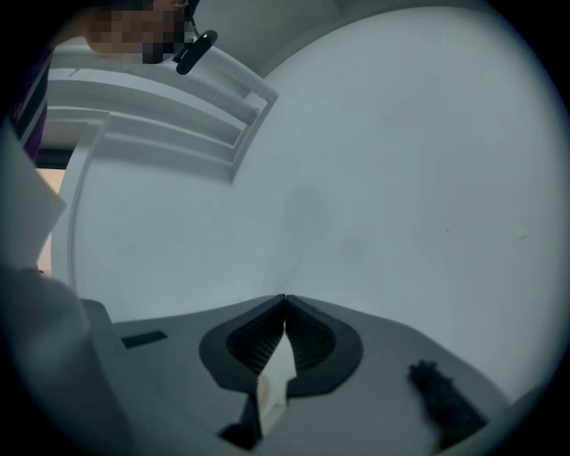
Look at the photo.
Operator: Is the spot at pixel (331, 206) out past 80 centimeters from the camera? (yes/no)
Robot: no
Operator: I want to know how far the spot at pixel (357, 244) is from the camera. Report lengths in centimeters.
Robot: 38.2 centimeters
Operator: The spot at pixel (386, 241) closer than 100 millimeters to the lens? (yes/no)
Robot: no
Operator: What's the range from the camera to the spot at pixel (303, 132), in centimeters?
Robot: 53.8 centimeters
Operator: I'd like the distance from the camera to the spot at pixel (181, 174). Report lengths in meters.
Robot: 0.684 meters
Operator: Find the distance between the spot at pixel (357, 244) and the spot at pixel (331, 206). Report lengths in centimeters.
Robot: 15.3 centimeters
